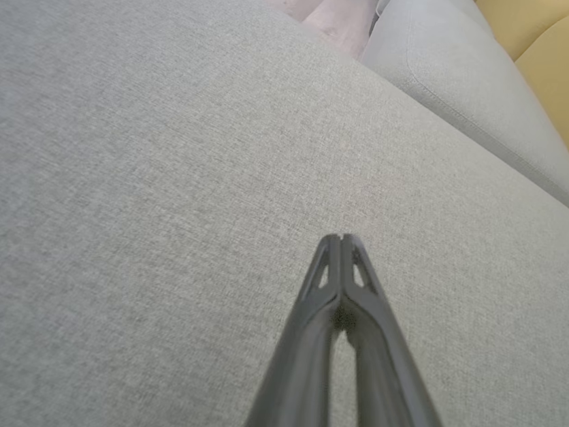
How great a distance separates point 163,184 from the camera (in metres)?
0.172

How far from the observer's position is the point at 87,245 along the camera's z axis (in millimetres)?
145

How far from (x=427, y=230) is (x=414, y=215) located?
0.047 ft

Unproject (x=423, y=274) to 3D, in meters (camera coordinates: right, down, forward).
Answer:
(0.088, 0.039, 0.200)

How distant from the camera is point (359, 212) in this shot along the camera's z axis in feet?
0.691

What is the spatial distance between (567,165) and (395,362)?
855mm

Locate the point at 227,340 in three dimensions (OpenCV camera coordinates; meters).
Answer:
(-0.023, 0.053, 0.143)

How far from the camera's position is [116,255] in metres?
0.147

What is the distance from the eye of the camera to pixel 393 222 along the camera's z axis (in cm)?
21.7

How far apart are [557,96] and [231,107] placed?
49.60 inches

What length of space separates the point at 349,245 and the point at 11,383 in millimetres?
117

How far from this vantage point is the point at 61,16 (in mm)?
223

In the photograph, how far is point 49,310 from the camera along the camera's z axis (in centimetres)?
12.9

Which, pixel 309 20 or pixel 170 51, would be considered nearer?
pixel 170 51

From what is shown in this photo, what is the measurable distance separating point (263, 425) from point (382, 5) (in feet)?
6.336

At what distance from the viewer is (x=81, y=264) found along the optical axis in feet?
0.462

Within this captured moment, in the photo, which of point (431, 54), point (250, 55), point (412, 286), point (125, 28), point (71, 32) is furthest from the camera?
point (431, 54)

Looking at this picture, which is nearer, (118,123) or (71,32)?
(118,123)

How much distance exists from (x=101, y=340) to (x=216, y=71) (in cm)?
18.4

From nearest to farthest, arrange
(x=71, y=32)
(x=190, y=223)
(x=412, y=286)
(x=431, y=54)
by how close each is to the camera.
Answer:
(x=190, y=223) < (x=412, y=286) < (x=71, y=32) < (x=431, y=54)

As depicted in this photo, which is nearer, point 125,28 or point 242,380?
point 242,380

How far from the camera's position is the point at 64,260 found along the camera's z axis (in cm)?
14.0

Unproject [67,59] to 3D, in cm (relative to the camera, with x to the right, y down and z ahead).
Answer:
(-11.9, -8.5, 19.9)
